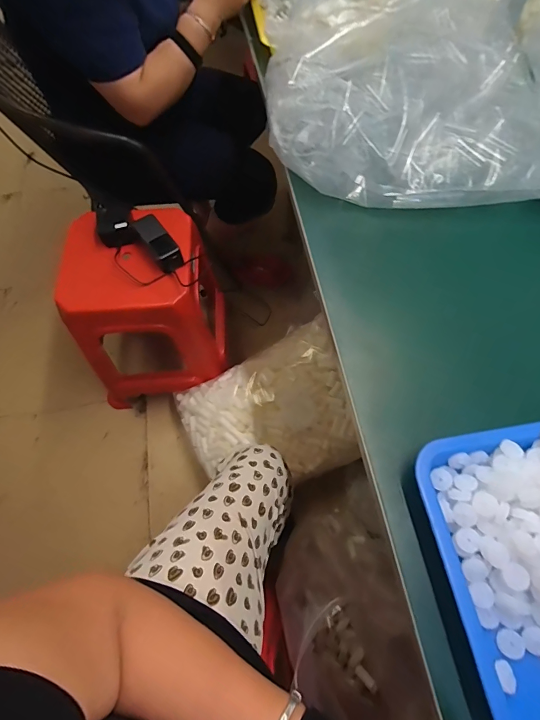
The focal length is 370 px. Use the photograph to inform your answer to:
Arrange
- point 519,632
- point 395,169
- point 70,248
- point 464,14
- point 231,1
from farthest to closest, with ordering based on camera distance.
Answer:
point 70,248
point 231,1
point 464,14
point 395,169
point 519,632

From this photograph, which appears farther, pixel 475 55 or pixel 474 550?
pixel 475 55

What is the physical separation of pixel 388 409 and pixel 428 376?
8.6cm

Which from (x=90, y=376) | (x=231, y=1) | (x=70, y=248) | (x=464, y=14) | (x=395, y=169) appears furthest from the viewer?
(x=90, y=376)

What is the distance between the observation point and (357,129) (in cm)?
54.1

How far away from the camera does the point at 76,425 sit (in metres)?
1.21

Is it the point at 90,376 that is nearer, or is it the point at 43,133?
the point at 43,133

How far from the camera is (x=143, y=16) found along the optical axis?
0.75m

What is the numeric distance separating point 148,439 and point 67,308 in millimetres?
487

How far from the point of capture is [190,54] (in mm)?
767

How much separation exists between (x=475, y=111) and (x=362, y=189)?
22.1 cm

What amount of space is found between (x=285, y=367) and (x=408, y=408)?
398 mm

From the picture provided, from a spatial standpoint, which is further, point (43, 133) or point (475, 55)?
point (43, 133)

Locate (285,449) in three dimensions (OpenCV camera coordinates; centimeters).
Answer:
(3.8, 22.3, 92.9)

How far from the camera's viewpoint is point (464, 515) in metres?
0.35

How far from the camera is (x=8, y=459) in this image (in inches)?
45.49

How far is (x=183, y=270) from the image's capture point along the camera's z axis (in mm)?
839

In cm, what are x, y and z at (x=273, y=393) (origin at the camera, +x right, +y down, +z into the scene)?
(0.8, 8.6, 95.3)

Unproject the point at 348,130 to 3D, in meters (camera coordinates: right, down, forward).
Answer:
(0.113, -0.333, 0.542)

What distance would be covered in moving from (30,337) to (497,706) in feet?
6.09

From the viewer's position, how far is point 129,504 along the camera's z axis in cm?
109.6

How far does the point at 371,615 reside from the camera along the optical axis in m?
0.74

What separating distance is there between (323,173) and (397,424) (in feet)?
1.38
